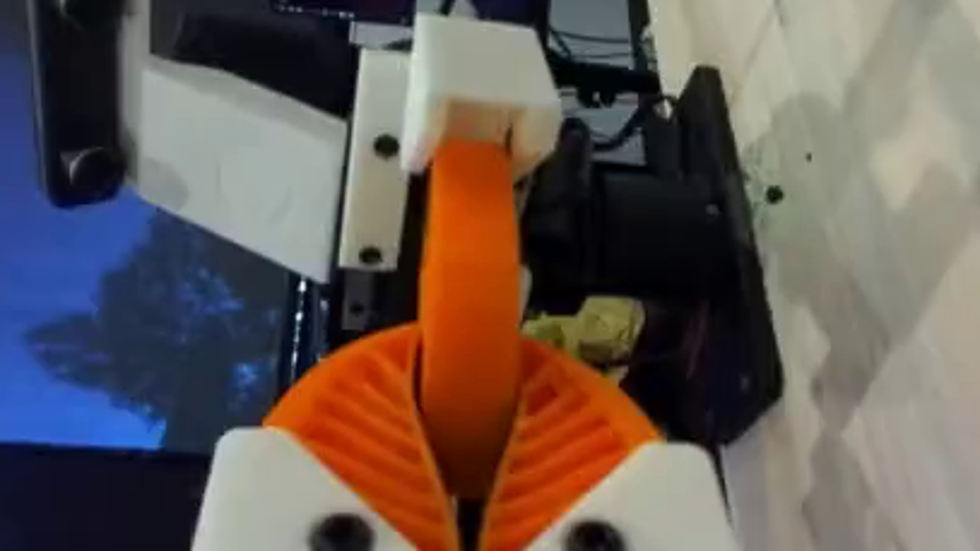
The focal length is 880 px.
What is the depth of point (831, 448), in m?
0.34
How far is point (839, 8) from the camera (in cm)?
36.6
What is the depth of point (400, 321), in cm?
30.8
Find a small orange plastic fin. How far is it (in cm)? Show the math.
Location: (470, 265)
Endpoints: (420, 318), (518, 318)
Span in pixels = 518 − 420 = 98 px
Actual span ≈ 2.0 cm
Depth = focal length × actual span / span in pixels = 880 × 2.0 / 98 = 18.0 cm
